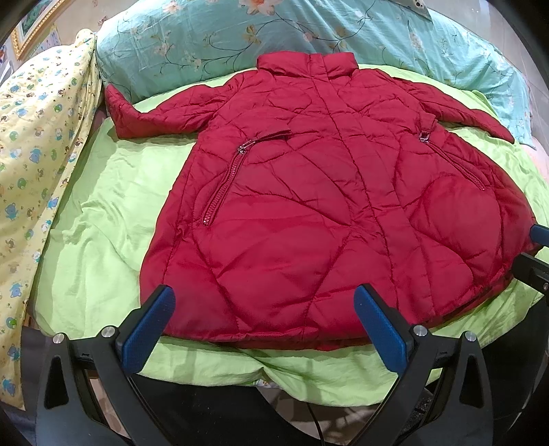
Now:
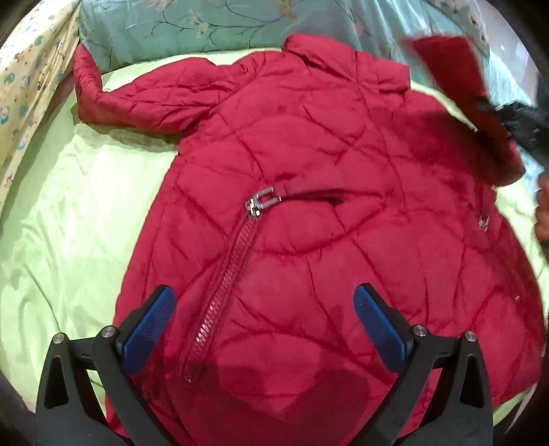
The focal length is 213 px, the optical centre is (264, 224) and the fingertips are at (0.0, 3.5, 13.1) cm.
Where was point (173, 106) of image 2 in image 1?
[190, 115]
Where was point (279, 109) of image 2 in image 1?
[254, 105]
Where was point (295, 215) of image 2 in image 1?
[263, 147]
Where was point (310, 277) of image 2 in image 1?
[272, 168]
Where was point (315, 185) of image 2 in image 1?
[271, 131]
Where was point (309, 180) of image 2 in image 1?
[269, 131]
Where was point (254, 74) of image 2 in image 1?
[237, 88]
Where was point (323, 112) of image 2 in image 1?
[281, 100]
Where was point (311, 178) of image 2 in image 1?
[270, 130]
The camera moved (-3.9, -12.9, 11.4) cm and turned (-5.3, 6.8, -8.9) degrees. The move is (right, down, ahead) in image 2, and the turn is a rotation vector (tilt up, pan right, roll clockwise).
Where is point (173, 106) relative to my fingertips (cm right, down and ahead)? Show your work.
In image 1: (190, 115)
Lens distortion: too large to triangulate
Depth ≈ 21.1 cm
Right of the camera ≈ -11.0 cm
Down from the camera ≈ -14.4 cm
From the fingertips = (right, down, depth) − fingertips = (-11.0, -14.4, 21.1) − (0.0, 3.5, 13.1) = (-11.0, -17.9, 8.0) cm
Between the fingers? no
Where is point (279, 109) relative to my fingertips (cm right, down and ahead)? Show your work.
In image 1: (254, 105)
Lens distortion: too large to triangulate
Depth ≈ 21.7 cm
Right of the camera ≈ 1.7 cm
Down from the camera ≈ -13.1 cm
From the fingertips = (right, down, depth) − fingertips = (1.7, -13.1, 21.7) − (0.0, 3.5, 13.1) = (1.7, -16.6, 8.6) cm
Between the fingers? no
